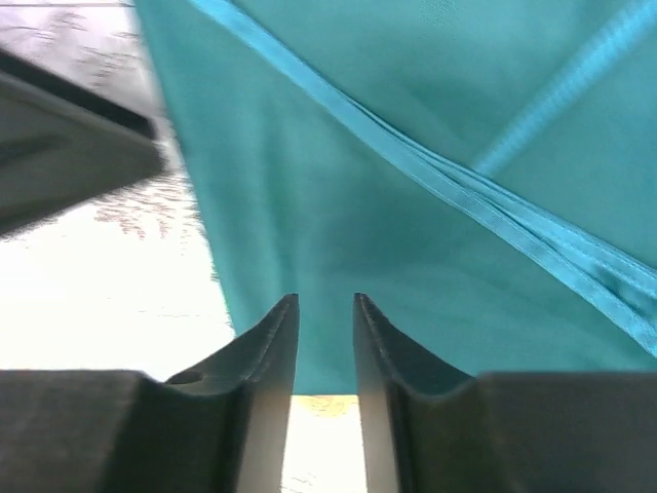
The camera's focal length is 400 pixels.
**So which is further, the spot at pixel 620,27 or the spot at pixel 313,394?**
The spot at pixel 313,394

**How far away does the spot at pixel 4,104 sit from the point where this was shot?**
0.121 m

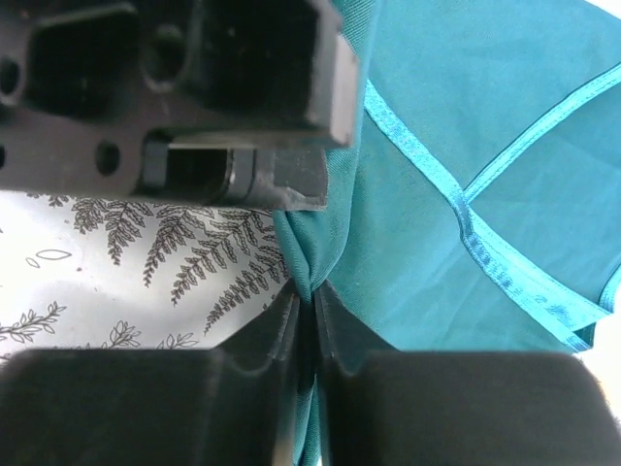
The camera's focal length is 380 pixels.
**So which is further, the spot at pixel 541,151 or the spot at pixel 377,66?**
The spot at pixel 541,151

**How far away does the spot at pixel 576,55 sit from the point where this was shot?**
0.193 m

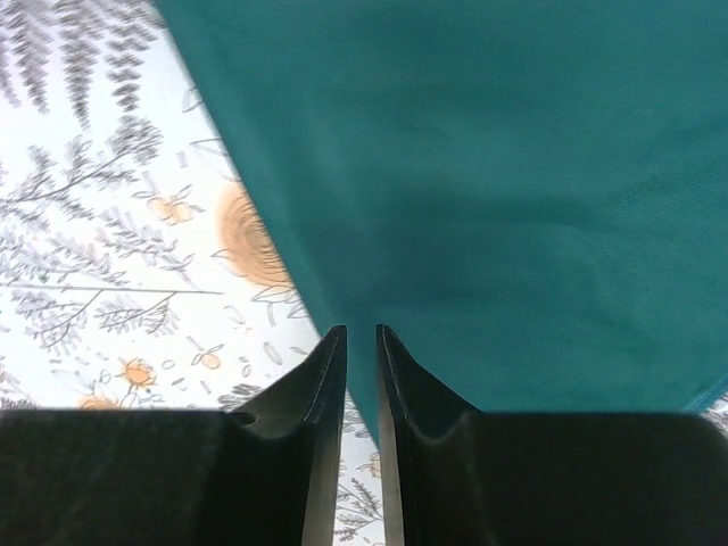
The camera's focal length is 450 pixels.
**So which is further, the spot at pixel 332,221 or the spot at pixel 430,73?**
The spot at pixel 332,221

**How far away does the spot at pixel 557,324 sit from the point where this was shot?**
0.161 m

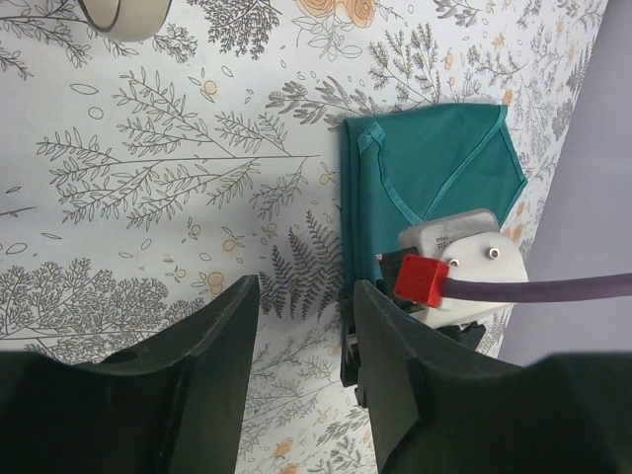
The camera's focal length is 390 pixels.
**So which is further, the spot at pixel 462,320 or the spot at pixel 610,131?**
The spot at pixel 610,131

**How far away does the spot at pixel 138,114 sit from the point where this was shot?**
0.198 m

